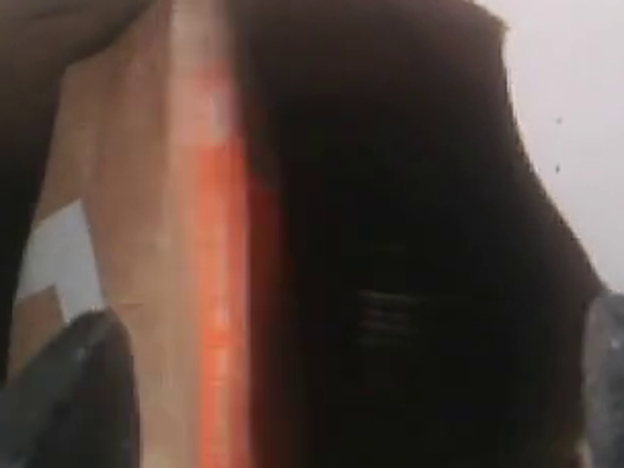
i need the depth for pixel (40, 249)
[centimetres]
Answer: Close to 22.3 centimetres.
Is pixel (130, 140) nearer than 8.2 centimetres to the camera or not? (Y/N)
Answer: N.
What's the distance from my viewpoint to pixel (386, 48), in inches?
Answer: The camera is 7.4 inches from pixel (386, 48).
